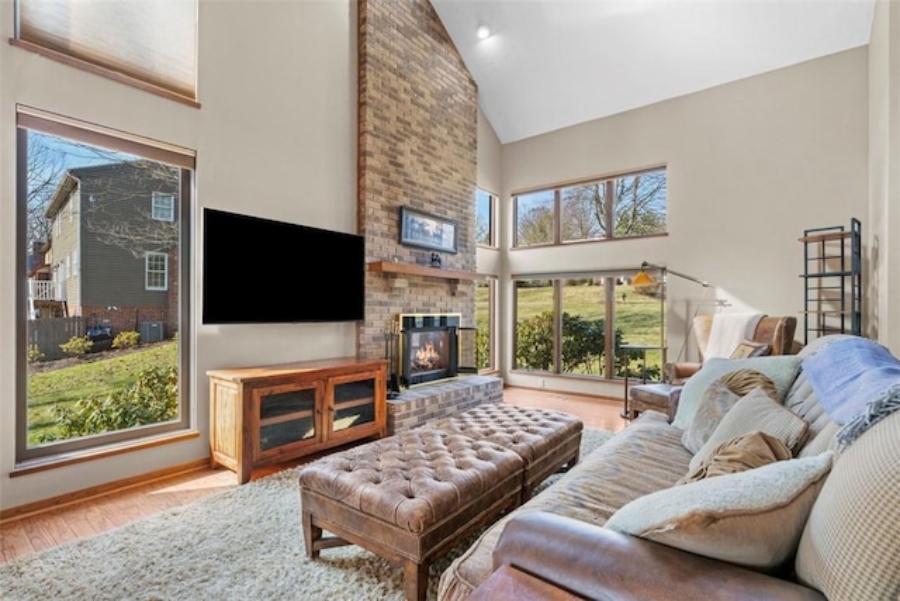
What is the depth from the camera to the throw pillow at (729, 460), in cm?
124.1
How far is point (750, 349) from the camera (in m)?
3.654
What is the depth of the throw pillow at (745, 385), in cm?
210.5
